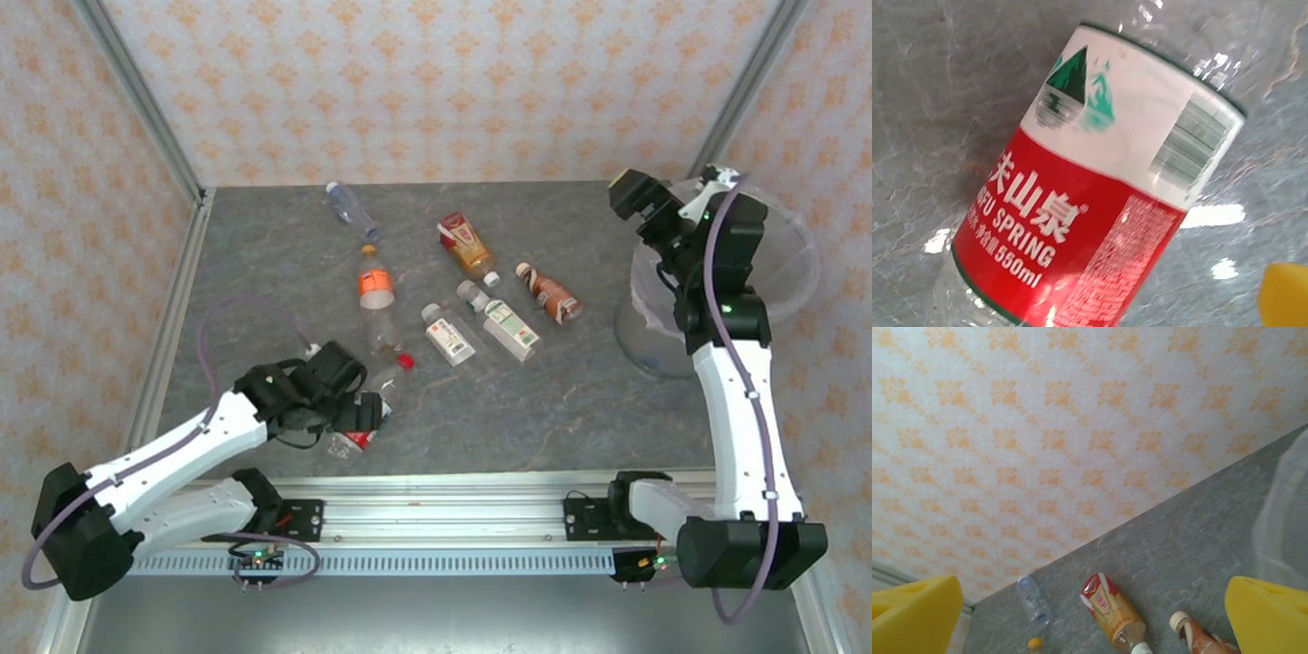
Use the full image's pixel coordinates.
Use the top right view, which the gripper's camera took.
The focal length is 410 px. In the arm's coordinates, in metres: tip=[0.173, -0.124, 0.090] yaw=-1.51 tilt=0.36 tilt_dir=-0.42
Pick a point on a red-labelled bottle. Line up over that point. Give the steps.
Red-labelled bottle: at (1081, 234)
Going straight down, the gripper lands at: (1039, 236)
Error right in the image: about 0.012 m
Error up in the image: about 0.000 m
Image right, in the arm's axes = (cos(yaw), sin(yaw)) = (cos(-1.51), sin(-1.51)) = (0.061, -0.998)
Image up, in the arm's axes = (-sin(yaw), cos(yaw)) = (0.998, 0.061)
Move = error right * image right + error up * image up = 0.012 * (0.061, -0.998) + 0.000 * (0.998, 0.061) = (0.001, -0.012) m
Target = tip + move = (0.173, -0.124) + (0.001, -0.012) = (0.174, -0.136) m
Distance to move = sqrt(0.001^2 + (-0.012)^2) = 0.012 m
Lined up before moving (within 0.02 m)? 0.012 < 0.02, so yes
